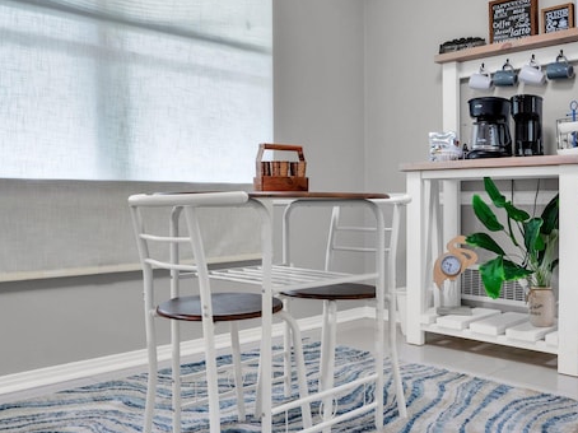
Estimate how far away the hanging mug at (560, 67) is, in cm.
287.7
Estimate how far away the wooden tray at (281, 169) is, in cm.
172.6
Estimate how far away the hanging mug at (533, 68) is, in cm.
297.5
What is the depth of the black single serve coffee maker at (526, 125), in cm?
284.4
